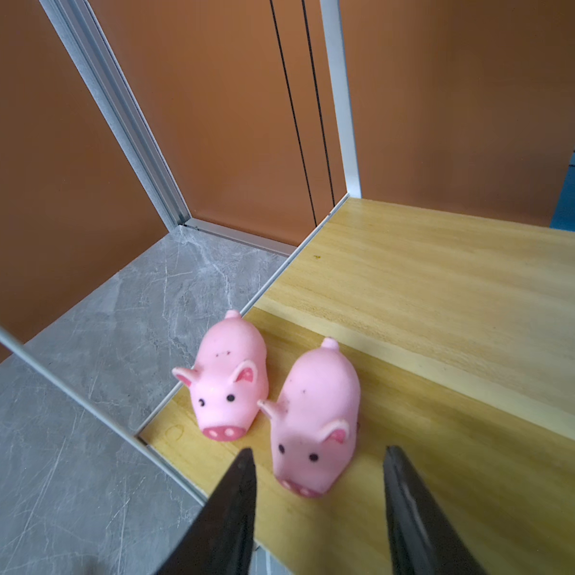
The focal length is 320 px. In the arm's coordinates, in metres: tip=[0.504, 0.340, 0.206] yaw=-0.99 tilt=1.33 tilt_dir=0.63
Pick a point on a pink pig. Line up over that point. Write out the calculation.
Pink pig: pixel (226, 384)
Going straight down, the gripper lands at: (323, 480)
Gap right in the image ≈ -0.035 m
Gap up in the image ≈ 0.030 m
Image right, in the arm's axes = (cos(yaw), sin(yaw)) = (cos(-0.99), sin(-0.99)) = (0.549, -0.836)
Image up, in the arm's axes = (-sin(yaw), cos(yaw)) = (0.836, 0.549)
Move = gap right * image right + gap up * image up = -0.035 * (0.549, -0.836) + 0.030 * (0.836, 0.549) = (0.006, 0.046) m
Target = tip + move = (0.504, 0.340) + (0.006, 0.046) = (0.510, 0.386) m
Length of the move = sqrt(0.006^2 + 0.046^2) = 0.046 m
Lined up before the move (within 0.02 m)? 0.046 >= 0.02, so no
